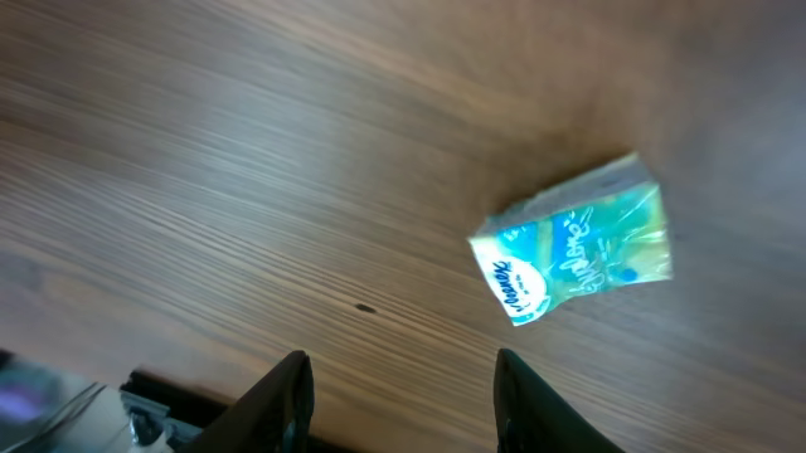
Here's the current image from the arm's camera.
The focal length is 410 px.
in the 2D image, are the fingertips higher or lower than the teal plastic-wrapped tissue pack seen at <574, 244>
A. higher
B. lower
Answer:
B.
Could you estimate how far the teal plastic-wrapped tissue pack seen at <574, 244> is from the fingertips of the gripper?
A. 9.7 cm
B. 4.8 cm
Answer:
A.
